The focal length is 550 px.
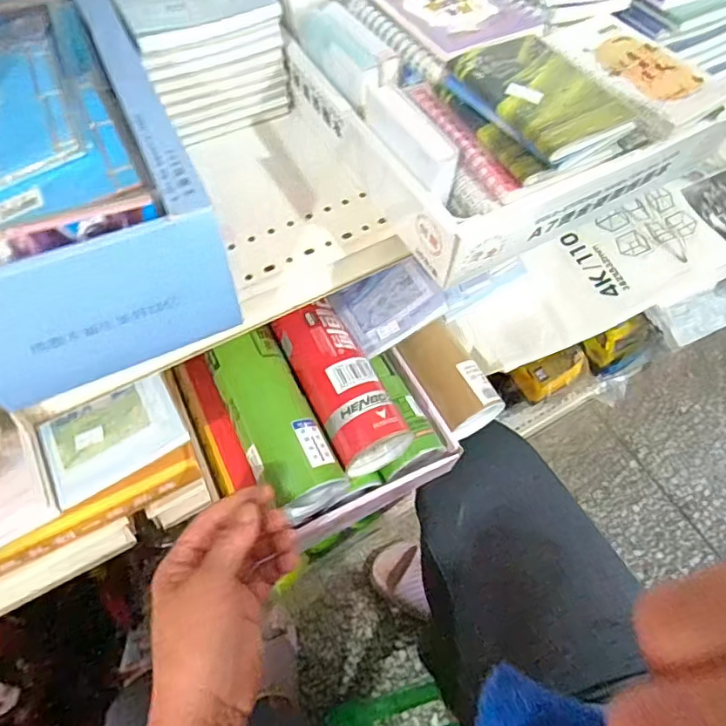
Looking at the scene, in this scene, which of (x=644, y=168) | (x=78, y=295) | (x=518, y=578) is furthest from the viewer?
(x=518, y=578)

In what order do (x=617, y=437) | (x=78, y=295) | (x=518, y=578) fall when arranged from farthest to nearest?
(x=617, y=437)
(x=518, y=578)
(x=78, y=295)

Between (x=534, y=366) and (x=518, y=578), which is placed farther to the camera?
(x=534, y=366)

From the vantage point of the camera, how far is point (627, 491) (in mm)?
1100

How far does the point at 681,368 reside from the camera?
1.211 meters

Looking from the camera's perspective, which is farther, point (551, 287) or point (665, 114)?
point (551, 287)

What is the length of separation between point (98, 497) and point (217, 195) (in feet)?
0.818

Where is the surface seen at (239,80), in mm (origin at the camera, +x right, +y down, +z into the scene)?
(-93, -215, 398)

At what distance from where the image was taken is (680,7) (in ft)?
1.288

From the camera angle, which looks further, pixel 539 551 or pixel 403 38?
pixel 539 551

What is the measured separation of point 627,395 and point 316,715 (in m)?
0.832

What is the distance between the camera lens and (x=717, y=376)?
1223 millimetres

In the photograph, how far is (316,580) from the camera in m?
1.021

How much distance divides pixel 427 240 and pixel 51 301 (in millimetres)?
209

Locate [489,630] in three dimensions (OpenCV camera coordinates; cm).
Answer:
(11.8, 24.3, 53.4)

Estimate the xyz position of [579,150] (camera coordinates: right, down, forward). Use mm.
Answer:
(125, -123, 302)

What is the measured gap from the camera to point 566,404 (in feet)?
3.494

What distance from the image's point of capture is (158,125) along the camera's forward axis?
0.287 meters

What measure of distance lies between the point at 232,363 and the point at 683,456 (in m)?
1.026

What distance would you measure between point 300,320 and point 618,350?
64.4 centimetres

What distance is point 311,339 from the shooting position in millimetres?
483

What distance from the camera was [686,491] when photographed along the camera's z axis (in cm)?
109.7

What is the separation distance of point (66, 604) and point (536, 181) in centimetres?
70.5
